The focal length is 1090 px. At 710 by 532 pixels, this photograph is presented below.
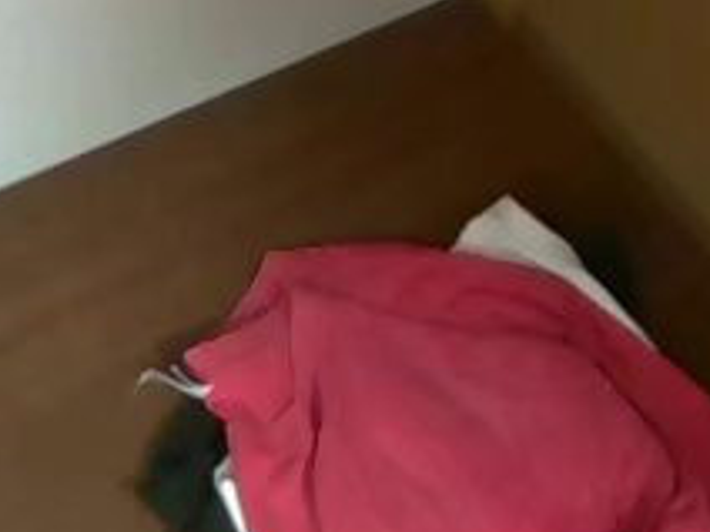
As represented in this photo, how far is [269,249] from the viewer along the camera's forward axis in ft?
2.22

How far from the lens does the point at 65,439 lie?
0.60m

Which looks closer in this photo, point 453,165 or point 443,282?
point 443,282

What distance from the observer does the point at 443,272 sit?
0.65 meters

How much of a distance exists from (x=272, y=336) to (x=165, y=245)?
0.10 meters

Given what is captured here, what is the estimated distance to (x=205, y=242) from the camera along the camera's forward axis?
2.217ft

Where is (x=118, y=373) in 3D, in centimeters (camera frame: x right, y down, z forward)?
(-13.9, 6.3, 62.5)

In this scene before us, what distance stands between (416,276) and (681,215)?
0.19 metres

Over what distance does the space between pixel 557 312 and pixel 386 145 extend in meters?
0.17

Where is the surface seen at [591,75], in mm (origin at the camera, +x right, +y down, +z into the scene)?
(158, -130, 763)

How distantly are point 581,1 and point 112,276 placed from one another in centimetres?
36.0

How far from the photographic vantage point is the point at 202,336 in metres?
0.64

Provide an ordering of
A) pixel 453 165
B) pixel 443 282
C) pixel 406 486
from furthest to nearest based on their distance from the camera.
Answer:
pixel 453 165
pixel 443 282
pixel 406 486

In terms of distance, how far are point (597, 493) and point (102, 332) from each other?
0.29 metres

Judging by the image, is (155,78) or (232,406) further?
(155,78)

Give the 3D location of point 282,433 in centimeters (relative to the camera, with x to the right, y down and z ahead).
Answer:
(-4.0, 9.1, 59.0)

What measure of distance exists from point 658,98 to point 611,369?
19.3cm

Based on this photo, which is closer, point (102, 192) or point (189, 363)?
point (189, 363)

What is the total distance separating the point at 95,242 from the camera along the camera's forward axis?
66.9cm

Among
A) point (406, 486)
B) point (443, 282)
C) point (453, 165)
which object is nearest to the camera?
point (406, 486)

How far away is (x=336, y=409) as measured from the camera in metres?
0.60

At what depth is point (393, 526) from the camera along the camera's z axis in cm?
56.8

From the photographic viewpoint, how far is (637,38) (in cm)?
70.9
